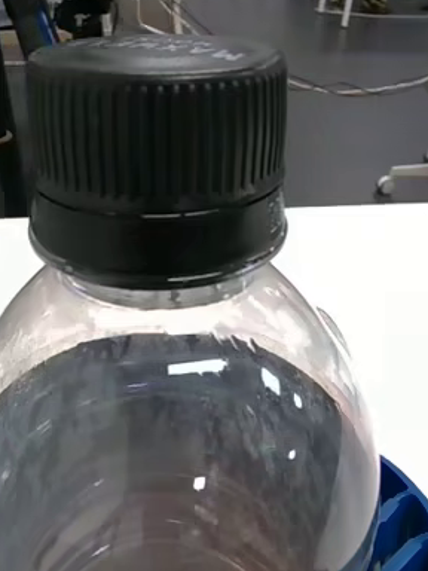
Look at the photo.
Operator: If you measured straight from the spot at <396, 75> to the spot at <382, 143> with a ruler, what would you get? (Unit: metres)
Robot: The spot at <396, 75> and the spot at <382, 143> sit about 1.09 meters from each other.
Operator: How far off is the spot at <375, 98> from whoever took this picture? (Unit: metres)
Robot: Judging by eye, the spot at <375, 98> is 3.21 meters from the camera.
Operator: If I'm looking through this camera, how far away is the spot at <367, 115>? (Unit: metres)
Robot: The distance from the camera to the spot at <367, 115> is 3.01 meters.
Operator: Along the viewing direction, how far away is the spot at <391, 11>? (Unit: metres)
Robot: Seen from the camera, the spot at <391, 11> lies at a depth of 4.91 meters.
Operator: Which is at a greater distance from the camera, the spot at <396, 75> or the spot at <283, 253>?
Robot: Of the pair the spot at <396, 75> and the spot at <283, 253>, the one farther out is the spot at <396, 75>.
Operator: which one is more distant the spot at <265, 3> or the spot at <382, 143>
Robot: Of the pair the spot at <265, 3> and the spot at <382, 143>, the one farther out is the spot at <265, 3>.
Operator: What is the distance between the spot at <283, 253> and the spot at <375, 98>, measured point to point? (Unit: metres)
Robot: The spot at <283, 253> and the spot at <375, 98> sit about 3.11 meters from each other.
